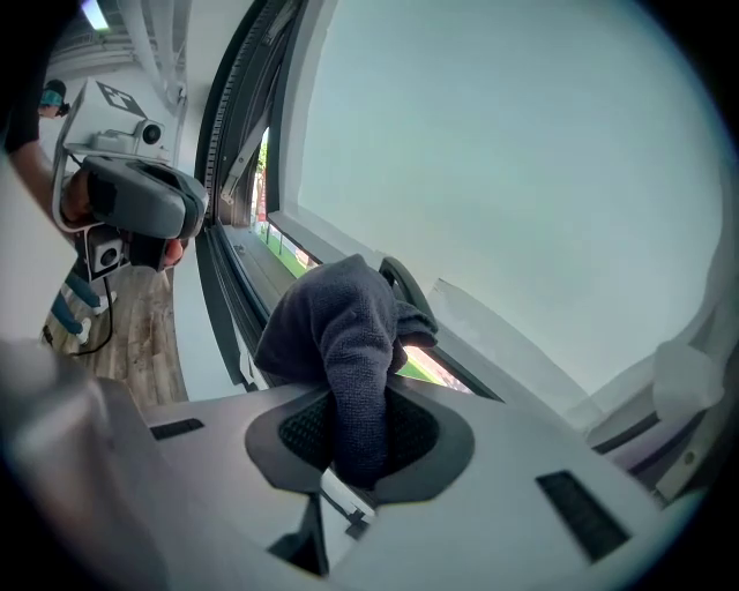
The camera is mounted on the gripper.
Q: Estimate how far from the lens the handle at pixel column 402, row 283 is. Give it in inches.
A: 7.1
Q: What distance is the surface at column 477, row 216 from the camera at? Give it in inches.
A: 6.3
Q: depth of the cloth at pixel column 341, row 336
Give it in inches.
A: 3.3
